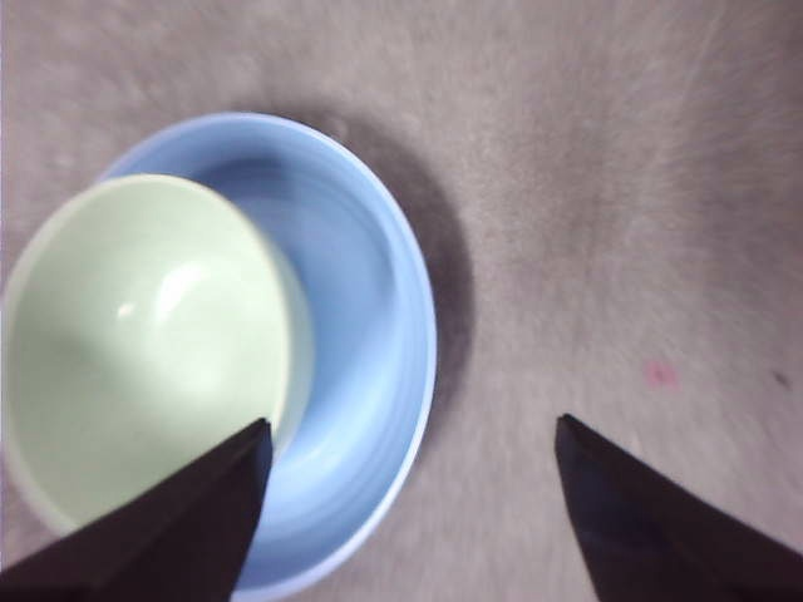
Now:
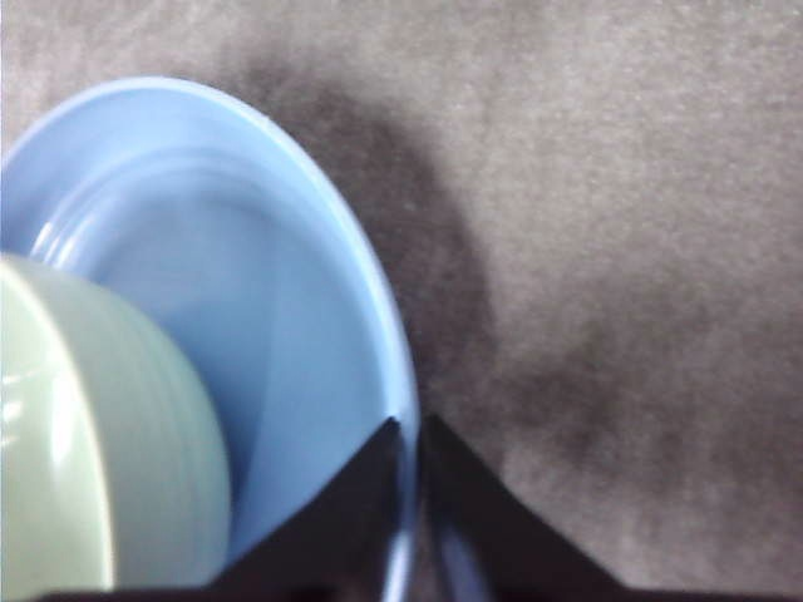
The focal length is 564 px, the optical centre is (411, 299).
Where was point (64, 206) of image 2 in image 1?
out of view
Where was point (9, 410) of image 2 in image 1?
out of view
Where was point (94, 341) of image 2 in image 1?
out of view
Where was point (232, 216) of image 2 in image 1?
out of view
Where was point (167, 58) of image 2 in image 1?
out of view
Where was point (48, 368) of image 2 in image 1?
out of view
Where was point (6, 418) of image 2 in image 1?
out of view
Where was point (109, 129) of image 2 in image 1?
out of view
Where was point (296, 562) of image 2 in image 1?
on the gripper
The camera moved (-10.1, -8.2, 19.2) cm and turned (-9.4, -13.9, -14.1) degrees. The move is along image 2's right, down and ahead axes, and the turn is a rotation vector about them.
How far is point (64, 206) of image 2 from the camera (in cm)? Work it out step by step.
Match in image 1: out of view, so can't triangulate
Estimated depth ≈ 18.5 cm
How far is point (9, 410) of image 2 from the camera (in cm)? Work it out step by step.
Match in image 1: out of view, so can't triangulate
Estimated depth ≈ 18.5 cm
